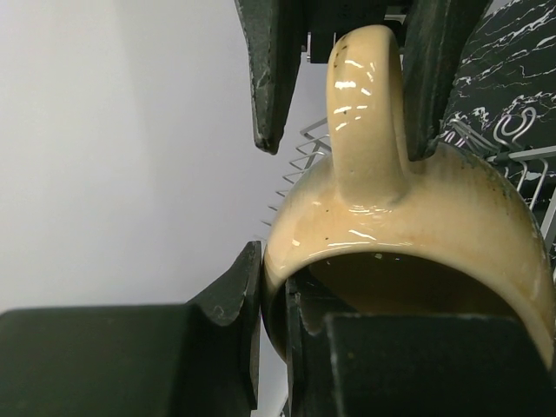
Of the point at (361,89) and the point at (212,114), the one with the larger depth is the point at (212,114).
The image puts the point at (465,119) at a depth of 59.9 cm.
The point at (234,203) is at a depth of 70.8 cm.
